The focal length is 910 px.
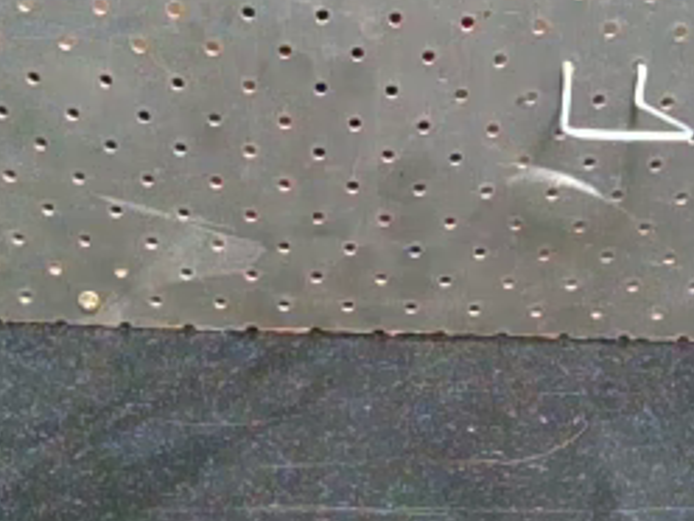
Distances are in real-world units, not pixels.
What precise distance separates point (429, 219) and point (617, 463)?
0.115 meters

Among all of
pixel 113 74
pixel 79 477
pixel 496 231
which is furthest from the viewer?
pixel 496 231

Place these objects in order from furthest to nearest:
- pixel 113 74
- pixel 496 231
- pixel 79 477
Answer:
pixel 496 231 → pixel 113 74 → pixel 79 477

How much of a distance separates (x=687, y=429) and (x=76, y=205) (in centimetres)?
24.9

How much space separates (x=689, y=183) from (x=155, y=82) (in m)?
0.208

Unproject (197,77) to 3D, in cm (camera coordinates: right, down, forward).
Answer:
(-5.4, -6.7, 33.2)

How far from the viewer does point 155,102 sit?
33.7 centimetres

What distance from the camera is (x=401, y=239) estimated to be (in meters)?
0.362

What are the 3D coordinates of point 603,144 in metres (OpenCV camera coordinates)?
(0.098, -0.044, 0.341)

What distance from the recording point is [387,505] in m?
0.303

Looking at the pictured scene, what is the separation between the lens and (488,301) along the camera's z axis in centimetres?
37.5

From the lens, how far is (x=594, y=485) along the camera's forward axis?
31.3 centimetres

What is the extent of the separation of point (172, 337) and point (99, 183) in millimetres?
70

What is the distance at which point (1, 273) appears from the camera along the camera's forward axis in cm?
37.1

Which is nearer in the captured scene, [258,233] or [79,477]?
[79,477]

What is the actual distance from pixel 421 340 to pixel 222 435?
0.097m

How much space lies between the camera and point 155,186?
0.353 m

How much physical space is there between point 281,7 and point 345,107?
0.142 feet

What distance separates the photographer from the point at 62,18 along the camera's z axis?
12.69 inches

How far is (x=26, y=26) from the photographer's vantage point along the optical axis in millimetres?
324

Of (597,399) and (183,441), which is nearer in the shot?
(183,441)

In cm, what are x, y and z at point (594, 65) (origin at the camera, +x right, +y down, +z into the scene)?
(9.1, -7.1, 32.7)

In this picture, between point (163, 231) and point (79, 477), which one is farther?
point (163, 231)
